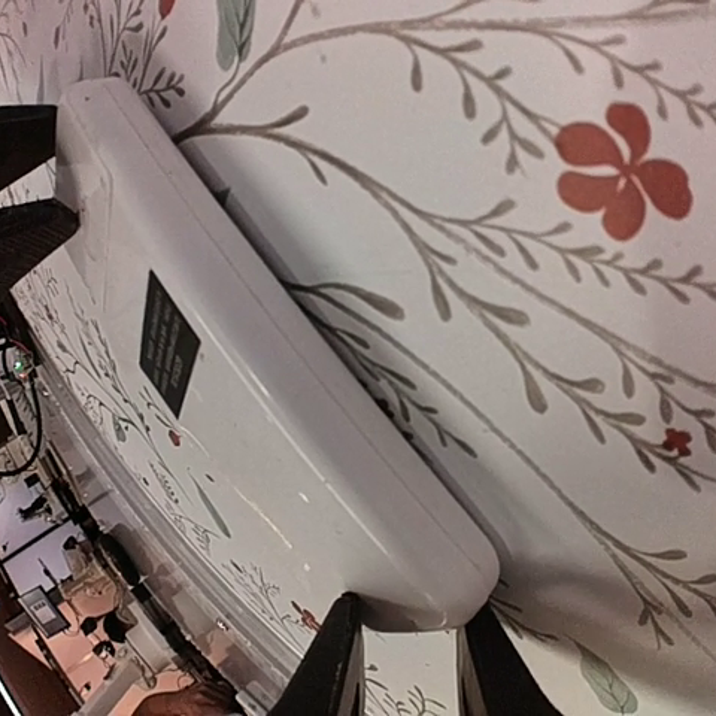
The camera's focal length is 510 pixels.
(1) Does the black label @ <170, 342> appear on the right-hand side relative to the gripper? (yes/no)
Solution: no
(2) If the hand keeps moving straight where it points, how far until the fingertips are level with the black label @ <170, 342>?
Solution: 19 mm
